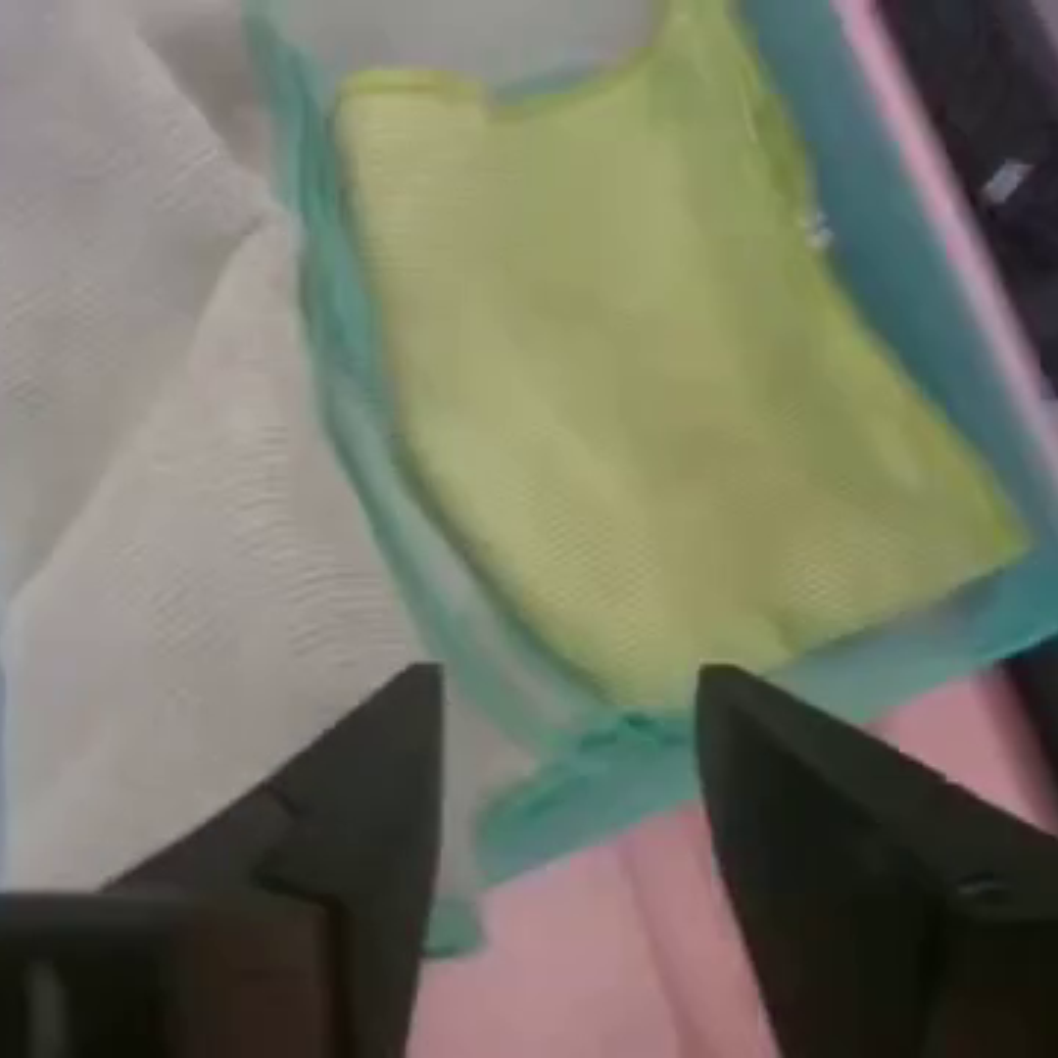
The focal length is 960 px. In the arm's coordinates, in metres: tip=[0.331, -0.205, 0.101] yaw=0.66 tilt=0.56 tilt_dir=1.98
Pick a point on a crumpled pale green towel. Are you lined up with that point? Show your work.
Crumpled pale green towel: pixel (668, 398)
Going straight down, the gripper lands at: (452, 700)
Gap right in the image ~ 0.039 m
Gap up in the image ~ 0.061 m
Image right, in the arm's axes = (cos(yaw), sin(yaw)) = (cos(0.66), sin(0.66)) = (0.790, 0.613)
Image up, in the arm's axes = (-sin(yaw), cos(yaw)) = (-0.613, 0.790)
Move = gap right * image right + gap up * image up = 0.039 * (0.790, 0.613) + 0.061 * (-0.613, 0.790) = (-0.007, 0.072) m
Goal = tip + move = (0.331, -0.205) + (-0.007, 0.072) = (0.324, -0.133) m
Length of the move = sqrt((-0.007)**2 + 0.072**2) = 0.072 m
Lined up (within 0.02 m)? 0.072 >= 0.02, so no
